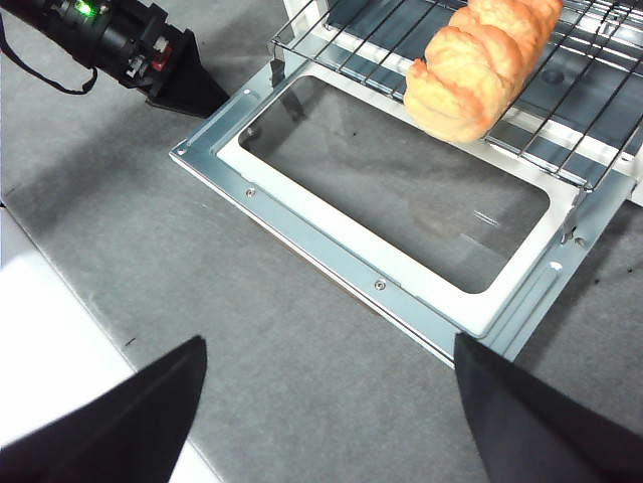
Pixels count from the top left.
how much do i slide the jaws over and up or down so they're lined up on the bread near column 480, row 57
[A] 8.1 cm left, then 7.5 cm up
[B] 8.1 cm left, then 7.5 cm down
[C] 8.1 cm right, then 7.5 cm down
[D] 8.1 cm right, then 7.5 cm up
D
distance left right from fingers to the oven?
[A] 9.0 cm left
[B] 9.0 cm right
B
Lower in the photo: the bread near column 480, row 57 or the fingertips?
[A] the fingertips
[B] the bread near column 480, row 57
A
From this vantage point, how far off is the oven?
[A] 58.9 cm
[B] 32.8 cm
B
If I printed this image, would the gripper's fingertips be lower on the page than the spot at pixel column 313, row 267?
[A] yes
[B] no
A
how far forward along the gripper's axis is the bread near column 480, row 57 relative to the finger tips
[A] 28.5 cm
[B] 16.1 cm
B
